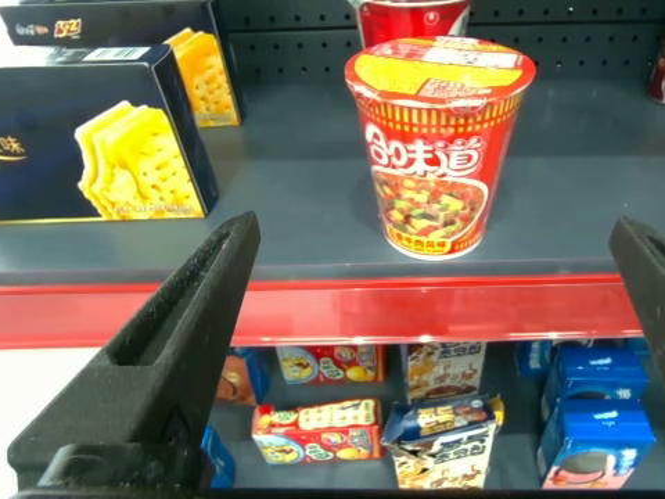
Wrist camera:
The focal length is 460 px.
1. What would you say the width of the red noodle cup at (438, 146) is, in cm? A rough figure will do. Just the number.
7
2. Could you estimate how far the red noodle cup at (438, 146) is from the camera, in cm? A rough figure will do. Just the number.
20
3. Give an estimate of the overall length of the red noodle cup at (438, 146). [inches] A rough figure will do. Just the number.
4
